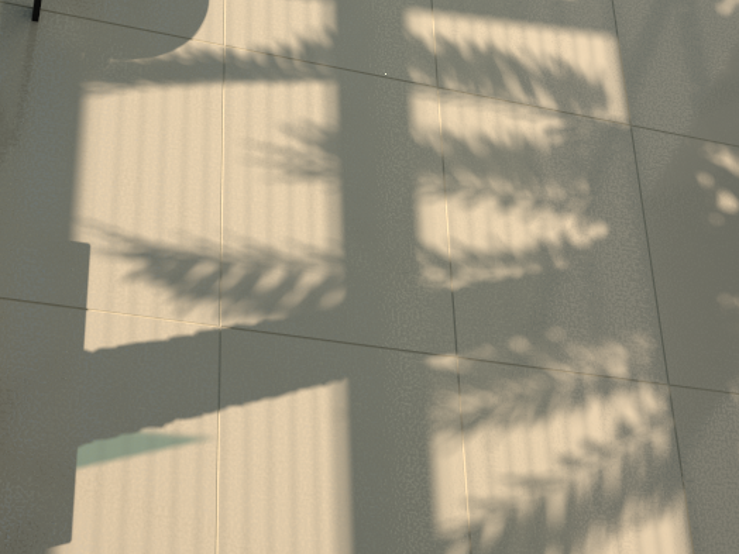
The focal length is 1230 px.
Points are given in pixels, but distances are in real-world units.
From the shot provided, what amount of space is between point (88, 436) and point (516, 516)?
1394mm

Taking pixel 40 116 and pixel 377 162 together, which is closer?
pixel 40 116

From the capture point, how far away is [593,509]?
4.06 m

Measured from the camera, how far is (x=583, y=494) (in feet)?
13.4

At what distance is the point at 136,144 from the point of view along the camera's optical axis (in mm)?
4159

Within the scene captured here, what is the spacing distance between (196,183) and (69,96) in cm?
51

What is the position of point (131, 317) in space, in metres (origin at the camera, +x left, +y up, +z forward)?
(0.74, -0.13, 3.83)

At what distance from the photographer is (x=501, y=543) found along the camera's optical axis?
12.7ft

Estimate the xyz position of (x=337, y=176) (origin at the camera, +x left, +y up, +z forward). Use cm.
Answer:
(11, 34, 438)

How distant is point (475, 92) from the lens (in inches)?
189

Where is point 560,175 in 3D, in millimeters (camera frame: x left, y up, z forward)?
(-716, 373, 4744)

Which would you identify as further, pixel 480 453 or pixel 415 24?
pixel 415 24

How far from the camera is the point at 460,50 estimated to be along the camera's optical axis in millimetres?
4886

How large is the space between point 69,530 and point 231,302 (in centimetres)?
94

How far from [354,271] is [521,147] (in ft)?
3.08

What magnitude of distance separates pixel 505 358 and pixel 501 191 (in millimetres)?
696

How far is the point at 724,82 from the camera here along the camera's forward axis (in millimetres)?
5310

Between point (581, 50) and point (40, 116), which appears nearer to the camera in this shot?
point (40, 116)

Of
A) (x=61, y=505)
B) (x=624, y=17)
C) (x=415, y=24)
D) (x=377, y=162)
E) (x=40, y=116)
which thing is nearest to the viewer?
(x=61, y=505)

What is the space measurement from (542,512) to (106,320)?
1.53m

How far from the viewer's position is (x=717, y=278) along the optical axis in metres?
4.76

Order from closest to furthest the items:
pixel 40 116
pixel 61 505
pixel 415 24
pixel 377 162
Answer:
pixel 61 505 → pixel 40 116 → pixel 377 162 → pixel 415 24

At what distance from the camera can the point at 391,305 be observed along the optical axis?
419cm
